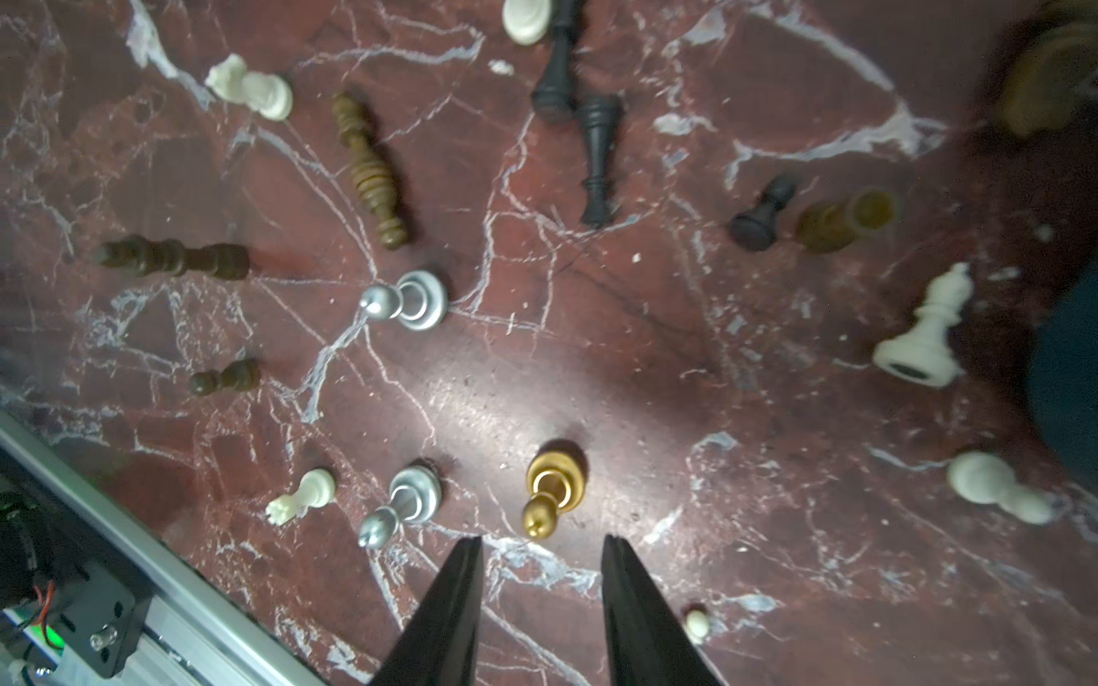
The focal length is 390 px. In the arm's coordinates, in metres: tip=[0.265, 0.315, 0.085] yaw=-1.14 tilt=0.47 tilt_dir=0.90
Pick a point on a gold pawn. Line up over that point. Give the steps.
Gold pawn: pixel (552, 487)
Going straight down, the gripper lands at: (577, 459)
Error right in the picture ≈ -0.009 m
Error up in the picture ≈ -0.009 m
Picture right, in the arm's axes = (cos(yaw), sin(yaw)) = (cos(-1.14), sin(-1.14)) = (0.418, -0.909)
Picture up, in the arm's axes = (-sin(yaw), cos(yaw)) = (0.909, 0.418)
Move = error right × picture right + error up × picture up = -0.009 × (0.418, -0.909) + (-0.009) × (0.909, 0.418) = (-0.012, 0.004) m
Target = tip + move = (0.265, 0.315) + (-0.012, 0.004) = (0.253, 0.319) m
Distance to move = √((-0.012)² + 0.004²) = 0.013 m
Lined up before the move (within 0.02 m)? 0.013 < 0.02, so yes
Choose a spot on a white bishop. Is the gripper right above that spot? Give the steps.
White bishop: pixel (926, 331)
Going straight down, the gripper lands at: (577, 459)
Error right in the picture ≈ 0.115 m
Error up in the picture ≈ 0.052 m
Picture right, in the arm's axes = (cos(yaw), sin(yaw)) = (cos(-1.14), sin(-1.14)) = (0.418, -0.909)
Picture up, in the arm's axes = (-sin(yaw), cos(yaw)) = (0.909, 0.418)
Move = error right × picture right + error up × picture up = 0.115 × (0.418, -0.909) + 0.052 × (0.909, 0.418) = (0.095, -0.083) m
Target = tip + move = (0.265, 0.315) + (0.095, -0.083) = (0.360, 0.232) m
Distance to move = √(0.095² + (-0.083)²) = 0.126 m
Lined up (within 0.02 m)? 0.126 ≥ 0.02, so no
